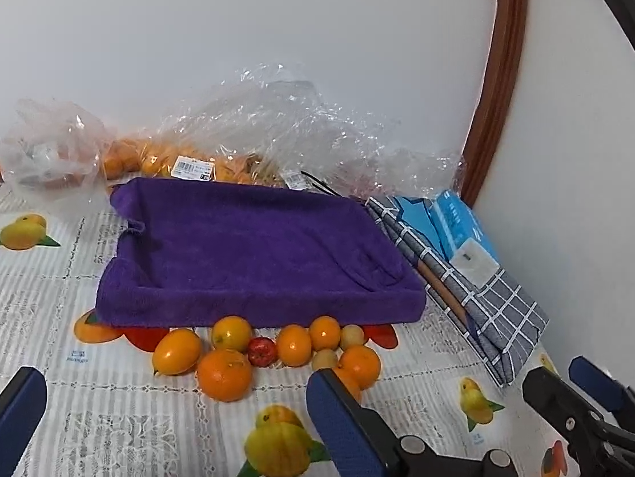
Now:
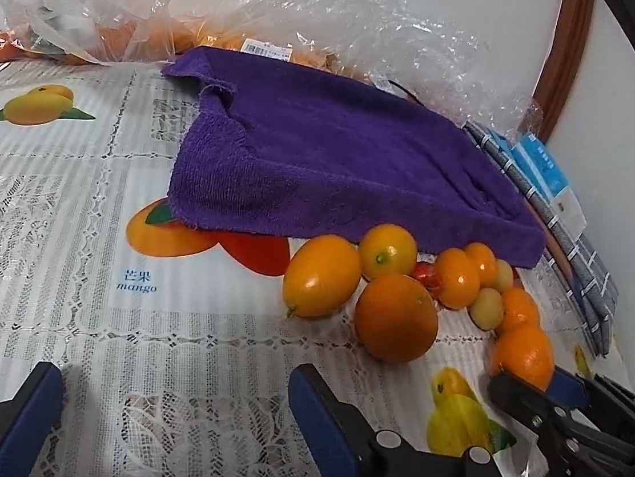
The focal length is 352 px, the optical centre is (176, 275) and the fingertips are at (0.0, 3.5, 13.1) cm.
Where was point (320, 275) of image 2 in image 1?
[173, 352]
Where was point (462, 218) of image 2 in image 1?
[306, 300]
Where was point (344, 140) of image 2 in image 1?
[239, 244]
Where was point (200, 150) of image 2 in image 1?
[110, 283]
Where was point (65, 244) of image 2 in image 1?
[40, 336]
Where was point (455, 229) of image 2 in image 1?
[300, 309]
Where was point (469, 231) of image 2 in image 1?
[316, 308]
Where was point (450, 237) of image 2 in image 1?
[295, 315]
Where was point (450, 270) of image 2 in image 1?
[284, 341]
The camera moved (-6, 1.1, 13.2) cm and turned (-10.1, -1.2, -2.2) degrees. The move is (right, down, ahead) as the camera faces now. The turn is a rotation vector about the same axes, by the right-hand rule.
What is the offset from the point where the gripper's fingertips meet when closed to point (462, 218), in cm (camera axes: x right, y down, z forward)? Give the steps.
Match in image 1: (306, 300)
Lens distortion: too large to triangulate
Depth ~ 16.8 cm
Right of the camera ~ 18.3 cm
Down from the camera ~ -3.6 cm
Offset = (right, down, depth) - fingertips = (18.3, -3.6, 16.8) - (0.0, 3.5, 13.1) = (18.3, -7.1, 3.7) cm
Would closing now pinch that exact spot? no
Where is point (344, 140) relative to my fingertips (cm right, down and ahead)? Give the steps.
Match in image 1: (239, 244)
Lens distortion: too large to triangulate
Depth ~ 25.7 cm
Right of the camera ~ 14.1 cm
Down from the camera ~ -11.3 cm
Offset = (right, down, depth) - fingertips = (14.1, -11.3, 25.7) - (0.0, 3.5, 13.1) = (14.1, -14.8, 12.6) cm
Would closing now pinch that exact spot? no
